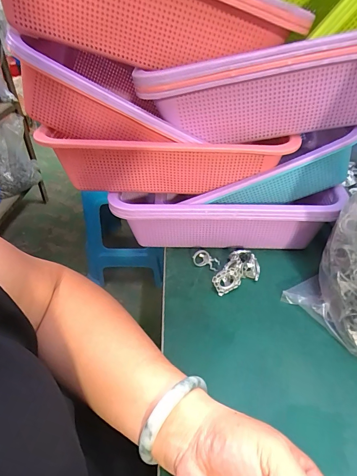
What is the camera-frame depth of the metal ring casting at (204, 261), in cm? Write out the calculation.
Opposite edges: (192, 257), (220, 264)
Physical span across the line of sight ≈ 3.9 cm
Span in the image = √((220 − 192)² + (264 − 257)²) = 29 px
Focal length ≈ 310 px
Distance = focal length × physical span / span in the image = 310 × 3.9 / 29 = 41.7 cm
